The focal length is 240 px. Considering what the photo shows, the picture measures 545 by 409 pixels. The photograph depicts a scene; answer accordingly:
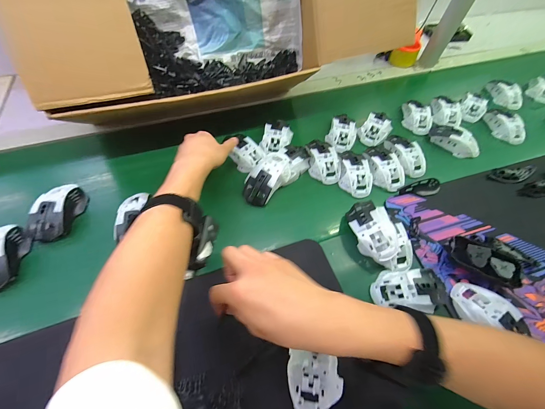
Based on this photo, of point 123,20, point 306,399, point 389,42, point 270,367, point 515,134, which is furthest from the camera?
point 515,134

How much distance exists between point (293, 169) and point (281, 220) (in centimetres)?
11.1

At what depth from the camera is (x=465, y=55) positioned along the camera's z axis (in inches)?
32.77

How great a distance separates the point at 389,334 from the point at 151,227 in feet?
0.802

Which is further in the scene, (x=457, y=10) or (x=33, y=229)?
(x=457, y=10)

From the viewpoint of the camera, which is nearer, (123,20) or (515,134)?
(123,20)

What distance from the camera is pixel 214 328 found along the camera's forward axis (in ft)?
1.179

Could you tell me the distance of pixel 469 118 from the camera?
645 millimetres

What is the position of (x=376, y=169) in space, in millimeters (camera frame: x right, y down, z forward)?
(220, -75, 516)

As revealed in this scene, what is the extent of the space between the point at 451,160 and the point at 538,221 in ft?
0.884

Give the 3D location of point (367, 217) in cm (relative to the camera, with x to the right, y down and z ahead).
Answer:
(16.2, 2.2, 41.8)

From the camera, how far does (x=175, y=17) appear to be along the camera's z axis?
493 mm

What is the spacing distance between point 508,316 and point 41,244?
75.2cm

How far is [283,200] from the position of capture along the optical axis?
487mm

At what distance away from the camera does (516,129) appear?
603mm

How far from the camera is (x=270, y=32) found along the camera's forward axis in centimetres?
54.5

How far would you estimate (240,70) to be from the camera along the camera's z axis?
54.7 cm

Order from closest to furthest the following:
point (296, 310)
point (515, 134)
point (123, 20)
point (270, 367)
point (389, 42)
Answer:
point (296, 310) < point (270, 367) < point (123, 20) < point (389, 42) < point (515, 134)

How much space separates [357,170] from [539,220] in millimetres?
495

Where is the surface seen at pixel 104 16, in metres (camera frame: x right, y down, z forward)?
(-0.279, -0.312, 0.406)

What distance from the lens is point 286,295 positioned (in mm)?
245

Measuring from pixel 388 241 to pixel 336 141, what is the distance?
263 millimetres

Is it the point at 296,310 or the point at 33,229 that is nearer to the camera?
the point at 296,310
